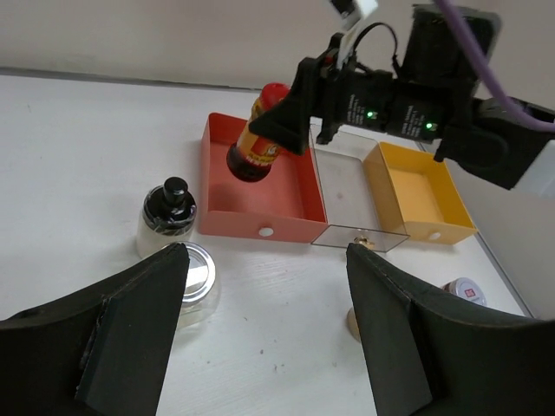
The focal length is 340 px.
depth of pixel (290, 118) -> About 36.3 cm.
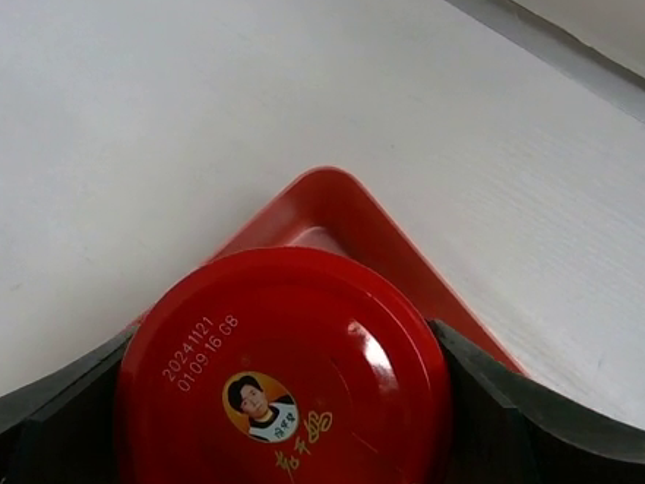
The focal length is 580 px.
depth of pixel (252, 0) -> About 28.4 cm.
